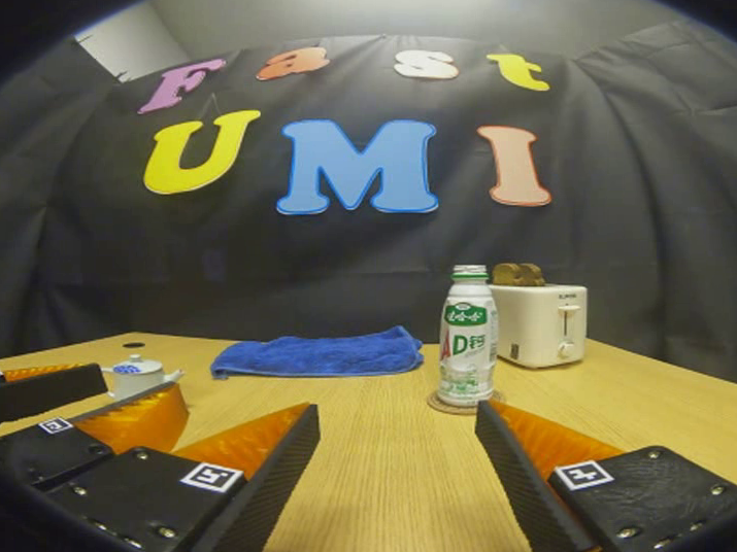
Question: What depth does the camera see the point at (391,114) at?
A. 177.5 centimeters
B. 107.4 centimeters
C. 65.0 centimeters
Answer: C

Question: Distance of the point at (488,185) from the lens?
A. 38.0 centimeters
B. 65.5 centimeters
C. 22.1 centimeters
D. 12.8 centimeters
Answer: B

Question: Distance of the point at (209,152) from the lens?
A. 179.7 centimeters
B. 128.2 centimeters
C. 91.4 centimeters
D. 65.2 centimeters
Answer: D

Question: At what distance from the camera does the point at (302,492) appear?
A. 77.4 centimeters
B. 16.9 centimeters
C. 36.1 centimeters
Answer: B

Question: Which is nearer in depth, the point at (579,456) or the point at (505,355)?
A. the point at (579,456)
B. the point at (505,355)
Answer: A

Question: Could you check if the point at (520,165) is closer to the camera than 30 centimeters?
A. Yes
B. No
Answer: B

